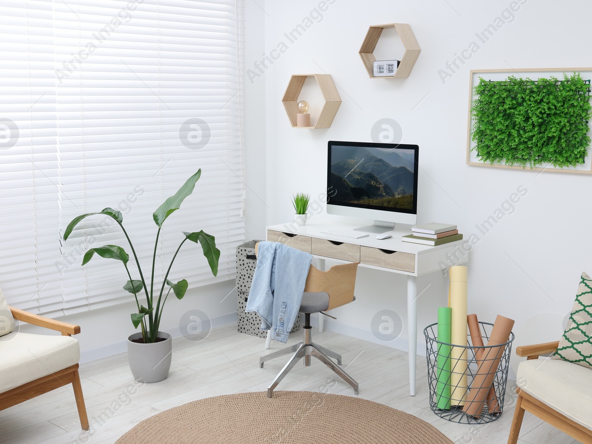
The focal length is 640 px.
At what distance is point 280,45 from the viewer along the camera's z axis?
189 inches

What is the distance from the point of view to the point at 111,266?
13.4ft

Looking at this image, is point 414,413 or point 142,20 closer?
point 414,413

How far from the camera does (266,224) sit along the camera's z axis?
5.08 meters

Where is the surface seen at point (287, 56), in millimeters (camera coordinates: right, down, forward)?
(-66, -1222, 4781)

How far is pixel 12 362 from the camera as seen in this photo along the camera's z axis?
282cm

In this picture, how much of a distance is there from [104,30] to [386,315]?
8.42 ft

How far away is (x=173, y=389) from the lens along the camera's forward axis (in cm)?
362

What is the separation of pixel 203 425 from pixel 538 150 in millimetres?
2263

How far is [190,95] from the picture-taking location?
4436mm

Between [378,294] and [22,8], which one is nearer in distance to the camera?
[22,8]

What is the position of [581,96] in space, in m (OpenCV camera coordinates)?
(1.46, -0.64, 3.31)

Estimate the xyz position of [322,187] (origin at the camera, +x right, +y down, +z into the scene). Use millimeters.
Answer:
(188, -252, 4646)

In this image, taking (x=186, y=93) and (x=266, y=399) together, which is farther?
(x=186, y=93)

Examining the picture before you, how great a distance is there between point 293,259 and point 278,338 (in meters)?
0.44

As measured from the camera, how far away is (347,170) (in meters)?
4.17

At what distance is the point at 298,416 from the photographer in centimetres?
327

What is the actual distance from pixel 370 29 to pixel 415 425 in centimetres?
236

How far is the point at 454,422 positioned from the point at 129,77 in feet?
9.21

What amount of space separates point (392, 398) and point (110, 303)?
1.85 metres

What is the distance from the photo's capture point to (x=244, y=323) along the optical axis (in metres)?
4.62
